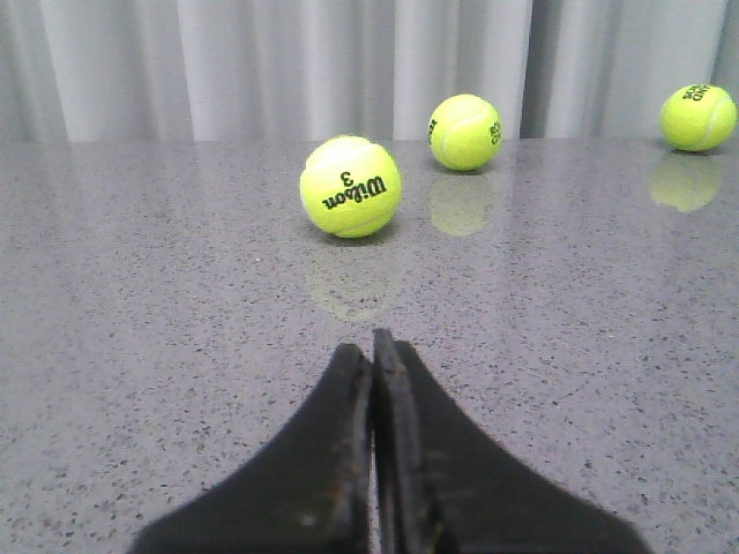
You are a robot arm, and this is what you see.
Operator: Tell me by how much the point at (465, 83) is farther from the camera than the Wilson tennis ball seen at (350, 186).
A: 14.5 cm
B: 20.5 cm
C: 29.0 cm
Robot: C
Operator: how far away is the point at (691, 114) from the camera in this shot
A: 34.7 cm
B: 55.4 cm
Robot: B
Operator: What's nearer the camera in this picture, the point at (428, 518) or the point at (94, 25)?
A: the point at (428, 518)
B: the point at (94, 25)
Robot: A
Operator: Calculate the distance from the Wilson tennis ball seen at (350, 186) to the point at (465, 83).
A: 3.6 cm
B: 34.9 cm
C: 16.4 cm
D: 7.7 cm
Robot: B
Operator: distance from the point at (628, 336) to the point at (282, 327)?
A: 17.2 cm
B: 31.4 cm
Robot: A
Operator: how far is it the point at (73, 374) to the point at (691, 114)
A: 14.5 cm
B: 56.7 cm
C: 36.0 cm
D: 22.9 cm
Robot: B
